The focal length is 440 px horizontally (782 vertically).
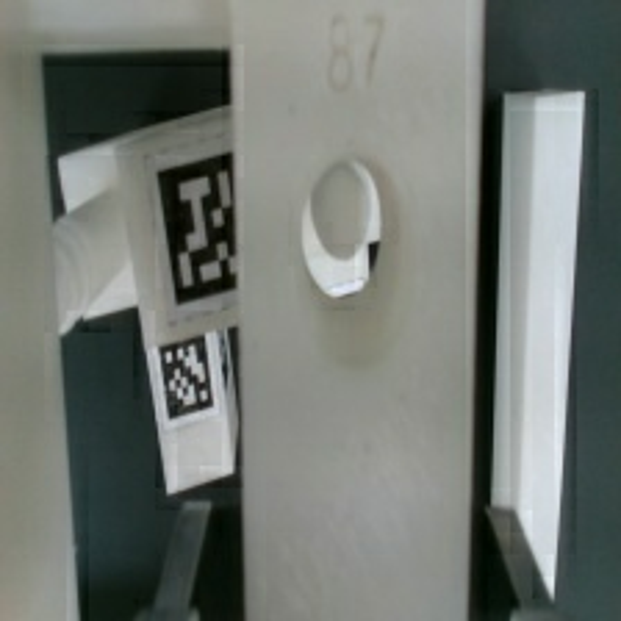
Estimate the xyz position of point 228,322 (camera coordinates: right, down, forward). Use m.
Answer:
(-0.024, 0.003, 0.123)

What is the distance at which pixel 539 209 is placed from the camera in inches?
7.32

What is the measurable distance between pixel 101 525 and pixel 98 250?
0.484 ft

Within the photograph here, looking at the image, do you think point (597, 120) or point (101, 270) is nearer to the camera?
point (101, 270)

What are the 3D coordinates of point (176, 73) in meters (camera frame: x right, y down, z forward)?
(-0.064, -0.061, 0.204)

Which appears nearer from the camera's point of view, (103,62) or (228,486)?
(103,62)

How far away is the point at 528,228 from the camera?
190 millimetres

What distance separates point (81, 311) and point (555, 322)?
18.5cm

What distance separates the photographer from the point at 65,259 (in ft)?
0.386

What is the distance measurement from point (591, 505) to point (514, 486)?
0.065m

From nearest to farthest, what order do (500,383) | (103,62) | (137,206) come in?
(137,206)
(103,62)
(500,383)

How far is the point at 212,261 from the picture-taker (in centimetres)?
12.1

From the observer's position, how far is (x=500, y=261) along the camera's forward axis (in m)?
0.219

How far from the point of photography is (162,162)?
0.116 metres

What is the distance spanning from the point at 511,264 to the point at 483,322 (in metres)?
0.025

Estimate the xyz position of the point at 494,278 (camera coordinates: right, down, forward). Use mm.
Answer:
(91, -8, 222)

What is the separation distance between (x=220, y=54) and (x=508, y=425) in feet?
0.563

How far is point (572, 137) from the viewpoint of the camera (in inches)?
7.14

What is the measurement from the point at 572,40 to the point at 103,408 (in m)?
0.252

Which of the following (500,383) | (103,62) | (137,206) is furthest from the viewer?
(500,383)

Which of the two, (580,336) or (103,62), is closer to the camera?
(103,62)

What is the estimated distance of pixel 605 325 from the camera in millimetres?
228

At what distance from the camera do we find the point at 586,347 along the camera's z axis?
0.230 meters
